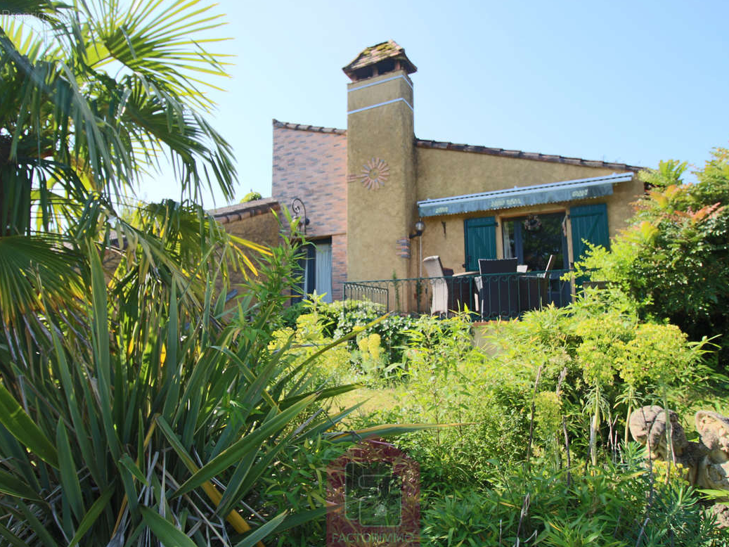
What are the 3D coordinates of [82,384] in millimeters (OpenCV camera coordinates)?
(-1021, 401, 1710)

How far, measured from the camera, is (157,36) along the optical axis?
3.48 m

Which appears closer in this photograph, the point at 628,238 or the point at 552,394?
the point at 552,394

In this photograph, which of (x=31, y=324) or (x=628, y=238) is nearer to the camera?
(x=31, y=324)

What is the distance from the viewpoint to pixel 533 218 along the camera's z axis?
11137mm

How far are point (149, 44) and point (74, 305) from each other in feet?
6.81

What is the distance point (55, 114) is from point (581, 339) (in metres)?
3.76

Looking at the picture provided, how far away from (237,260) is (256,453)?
71.4 inches

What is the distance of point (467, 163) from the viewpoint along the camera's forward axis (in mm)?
11405

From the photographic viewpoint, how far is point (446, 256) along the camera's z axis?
37.6 feet

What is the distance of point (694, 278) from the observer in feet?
18.2

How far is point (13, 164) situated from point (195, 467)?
242cm

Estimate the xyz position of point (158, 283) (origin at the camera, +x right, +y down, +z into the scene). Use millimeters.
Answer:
(-1159, 57, 2646)

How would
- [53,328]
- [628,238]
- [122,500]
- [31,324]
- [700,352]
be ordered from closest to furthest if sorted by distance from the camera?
[122,500] → [53,328] → [31,324] → [700,352] → [628,238]

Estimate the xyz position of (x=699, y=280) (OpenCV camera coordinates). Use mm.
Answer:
(4050, 88, 5551)

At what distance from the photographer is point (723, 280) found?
5.56 meters

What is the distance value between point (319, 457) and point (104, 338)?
0.93m

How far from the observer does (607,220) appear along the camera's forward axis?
10097 mm

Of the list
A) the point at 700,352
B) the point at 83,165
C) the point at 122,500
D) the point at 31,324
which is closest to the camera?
the point at 122,500

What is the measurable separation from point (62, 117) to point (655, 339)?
3.68m

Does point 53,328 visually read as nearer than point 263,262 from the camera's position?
Yes

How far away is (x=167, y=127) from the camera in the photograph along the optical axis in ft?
11.6

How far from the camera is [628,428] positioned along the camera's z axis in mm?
2539
